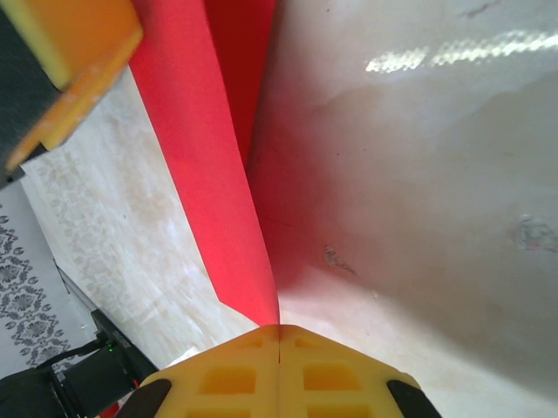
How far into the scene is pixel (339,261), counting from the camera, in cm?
10.5 cm.
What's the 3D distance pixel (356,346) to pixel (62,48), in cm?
11.8 cm.
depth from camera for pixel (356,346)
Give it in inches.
4.5 in.
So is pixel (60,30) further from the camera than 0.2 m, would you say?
Nope.
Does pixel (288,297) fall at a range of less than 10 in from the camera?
Yep.
